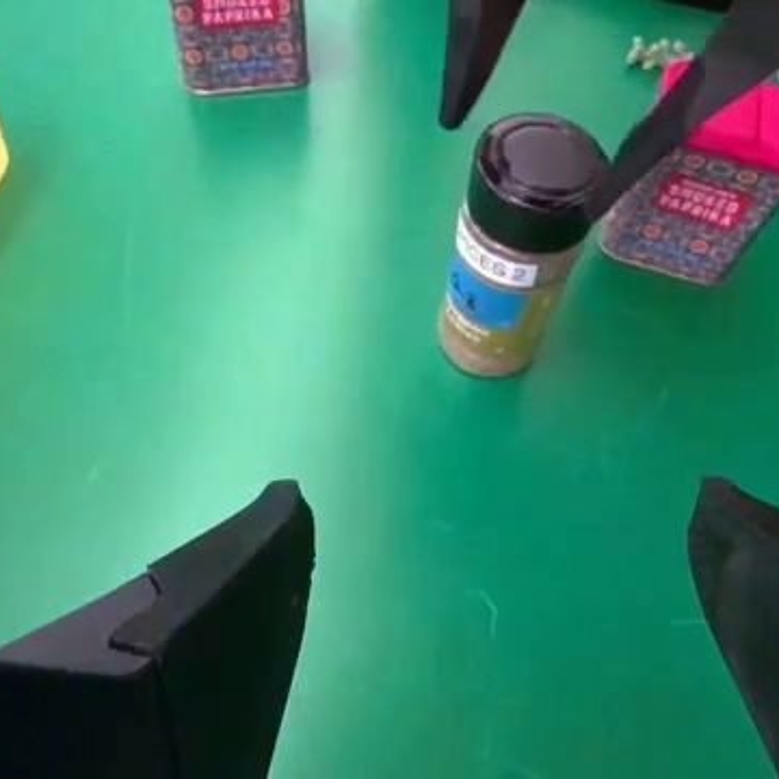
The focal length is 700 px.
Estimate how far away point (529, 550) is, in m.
0.270
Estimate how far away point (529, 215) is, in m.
0.215
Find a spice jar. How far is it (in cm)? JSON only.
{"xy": [537, 161], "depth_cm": 21.6}
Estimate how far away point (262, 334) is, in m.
0.299
